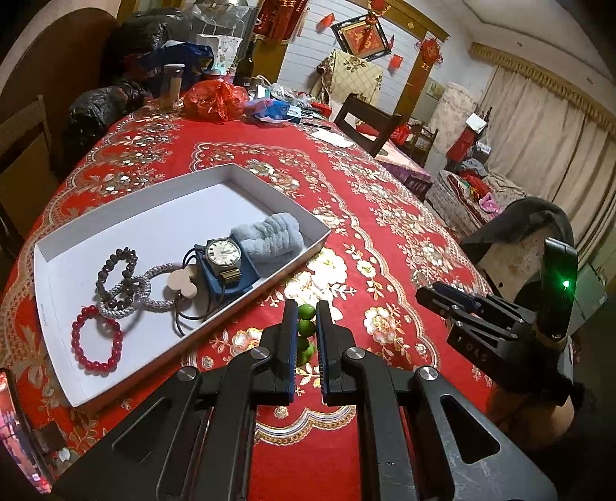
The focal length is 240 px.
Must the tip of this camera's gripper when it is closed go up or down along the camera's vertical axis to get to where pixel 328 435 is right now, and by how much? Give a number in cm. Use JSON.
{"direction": "down", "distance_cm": 12.3}

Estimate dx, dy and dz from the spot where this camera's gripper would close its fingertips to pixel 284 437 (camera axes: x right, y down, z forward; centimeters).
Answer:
(-1.6, 11.6, 1.9)

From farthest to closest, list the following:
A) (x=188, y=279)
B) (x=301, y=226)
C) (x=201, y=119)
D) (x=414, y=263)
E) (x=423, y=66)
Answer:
(x=423, y=66) → (x=201, y=119) → (x=414, y=263) → (x=301, y=226) → (x=188, y=279)

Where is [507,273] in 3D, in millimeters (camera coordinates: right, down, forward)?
(1031, 111, 872)

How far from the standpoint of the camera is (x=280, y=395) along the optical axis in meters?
0.064

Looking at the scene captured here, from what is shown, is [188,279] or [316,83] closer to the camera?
[188,279]

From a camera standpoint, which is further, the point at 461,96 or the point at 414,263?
the point at 461,96

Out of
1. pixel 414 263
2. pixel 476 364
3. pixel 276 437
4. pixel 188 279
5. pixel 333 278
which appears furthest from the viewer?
pixel 414 263

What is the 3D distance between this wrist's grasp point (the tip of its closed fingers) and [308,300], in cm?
13.0

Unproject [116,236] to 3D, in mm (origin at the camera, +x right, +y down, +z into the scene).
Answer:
(-239, -20, 232)

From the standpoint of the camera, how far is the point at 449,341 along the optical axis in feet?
0.503

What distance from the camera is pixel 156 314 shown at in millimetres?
189

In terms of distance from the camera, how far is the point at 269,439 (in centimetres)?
14.6

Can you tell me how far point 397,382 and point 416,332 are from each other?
23.9cm

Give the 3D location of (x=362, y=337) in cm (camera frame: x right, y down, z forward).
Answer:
(6.4, 9.3, 24.3)

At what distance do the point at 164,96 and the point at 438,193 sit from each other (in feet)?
9.653

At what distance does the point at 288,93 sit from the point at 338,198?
0.811 m

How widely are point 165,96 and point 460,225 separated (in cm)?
283.4

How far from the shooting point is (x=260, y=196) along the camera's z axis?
359 mm

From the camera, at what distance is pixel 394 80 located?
253.3 centimetres

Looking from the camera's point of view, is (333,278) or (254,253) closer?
(254,253)

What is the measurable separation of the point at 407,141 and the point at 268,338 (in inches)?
143.64

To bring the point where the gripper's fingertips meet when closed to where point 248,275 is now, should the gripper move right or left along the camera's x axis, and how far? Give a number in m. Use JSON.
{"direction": "left", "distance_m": 0.053}

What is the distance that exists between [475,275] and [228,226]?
49.0 centimetres

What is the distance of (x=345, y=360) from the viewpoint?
7.5cm

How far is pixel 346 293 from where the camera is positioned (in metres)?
0.282

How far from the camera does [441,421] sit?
41 millimetres
